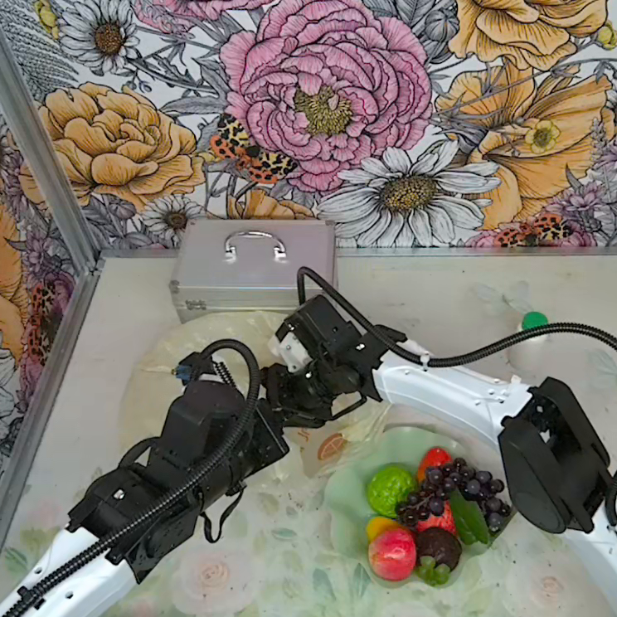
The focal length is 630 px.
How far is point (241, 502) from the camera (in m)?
0.658
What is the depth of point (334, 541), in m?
0.833
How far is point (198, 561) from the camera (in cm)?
85.5
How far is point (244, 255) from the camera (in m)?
1.021
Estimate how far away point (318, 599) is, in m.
0.829
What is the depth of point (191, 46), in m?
0.968
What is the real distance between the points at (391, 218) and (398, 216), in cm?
1.6
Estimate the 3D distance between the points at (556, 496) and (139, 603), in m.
0.568
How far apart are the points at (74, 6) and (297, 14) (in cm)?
32.5
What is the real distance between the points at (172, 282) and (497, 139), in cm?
60.4
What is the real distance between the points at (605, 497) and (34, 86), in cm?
102.7
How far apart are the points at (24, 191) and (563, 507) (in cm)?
97.8
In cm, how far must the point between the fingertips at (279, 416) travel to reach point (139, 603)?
31.7
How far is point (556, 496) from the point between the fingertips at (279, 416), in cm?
34.5
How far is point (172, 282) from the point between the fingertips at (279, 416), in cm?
34.9
